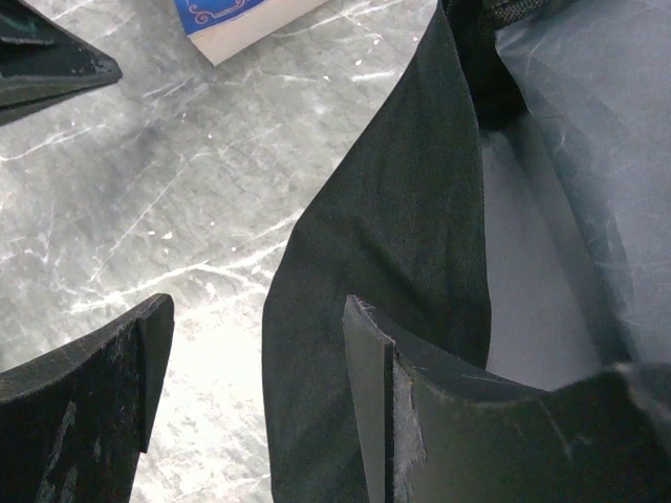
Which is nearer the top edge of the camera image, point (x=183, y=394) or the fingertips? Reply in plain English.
The fingertips are nearer the top of the camera image than point (x=183, y=394).
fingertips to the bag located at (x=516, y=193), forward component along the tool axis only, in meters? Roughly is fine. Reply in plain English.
The forward offset of the bag located at (x=516, y=193) from the gripper's fingertips along the gripper's pointing direction is 0.08 m.
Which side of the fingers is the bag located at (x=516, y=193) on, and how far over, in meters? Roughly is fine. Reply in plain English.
The lateral offset of the bag located at (x=516, y=193) from the gripper fingertips is 0.12 m right.
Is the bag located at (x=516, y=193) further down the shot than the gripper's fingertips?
No.
